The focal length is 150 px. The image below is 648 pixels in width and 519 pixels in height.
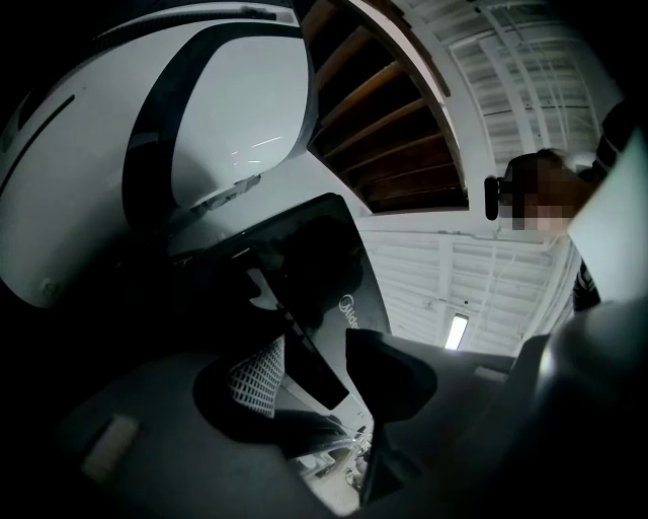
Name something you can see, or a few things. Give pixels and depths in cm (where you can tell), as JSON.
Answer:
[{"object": "lit strip lamp", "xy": [455, 330], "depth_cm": 165.6}, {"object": "detergent drawer", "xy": [309, 370]}, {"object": "white ribbed ceiling", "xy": [506, 91]}]

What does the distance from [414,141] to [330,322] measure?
1465mm

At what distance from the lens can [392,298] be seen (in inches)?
127.78

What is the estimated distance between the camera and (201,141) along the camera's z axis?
0.572ft

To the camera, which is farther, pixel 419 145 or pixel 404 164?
pixel 404 164

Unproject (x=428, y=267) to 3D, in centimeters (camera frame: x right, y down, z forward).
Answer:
(167.7, 13.5, 207.9)

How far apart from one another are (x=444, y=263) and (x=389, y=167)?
1.370 metres

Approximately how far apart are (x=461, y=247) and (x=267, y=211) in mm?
2356

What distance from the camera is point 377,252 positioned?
2881 mm

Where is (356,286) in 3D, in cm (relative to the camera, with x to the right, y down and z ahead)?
(3.2, 2.4, 12.9)

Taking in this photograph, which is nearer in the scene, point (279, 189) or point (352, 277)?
point (352, 277)

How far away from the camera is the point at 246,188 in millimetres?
1039

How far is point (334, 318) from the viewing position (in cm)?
12.1

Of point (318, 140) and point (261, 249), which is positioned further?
point (318, 140)

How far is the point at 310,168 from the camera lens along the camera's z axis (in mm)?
1614

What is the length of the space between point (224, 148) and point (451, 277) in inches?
102.14

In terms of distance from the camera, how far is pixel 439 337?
91.00 inches

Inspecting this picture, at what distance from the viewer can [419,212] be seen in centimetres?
154.4
